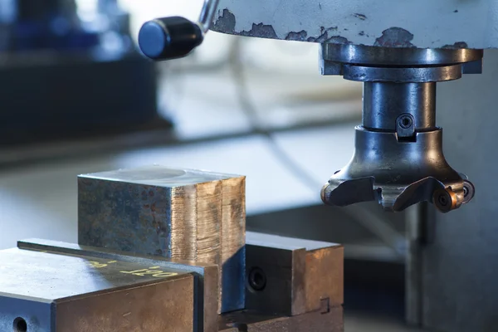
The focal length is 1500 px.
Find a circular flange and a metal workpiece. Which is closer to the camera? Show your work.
Circular flange: pixel (397, 56), depth ≈ 82.6 cm
Metal workpiece: pixel (169, 218), depth ≈ 93.3 cm
Compare the depths: 82.6 < 93.3
Answer: circular flange
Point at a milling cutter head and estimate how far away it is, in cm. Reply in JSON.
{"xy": [397, 127], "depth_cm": 85.8}
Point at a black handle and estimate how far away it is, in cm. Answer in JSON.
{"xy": [169, 37], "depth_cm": 78.4}
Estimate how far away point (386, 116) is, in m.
0.86
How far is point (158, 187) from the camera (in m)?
0.94
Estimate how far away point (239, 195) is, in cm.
98.2
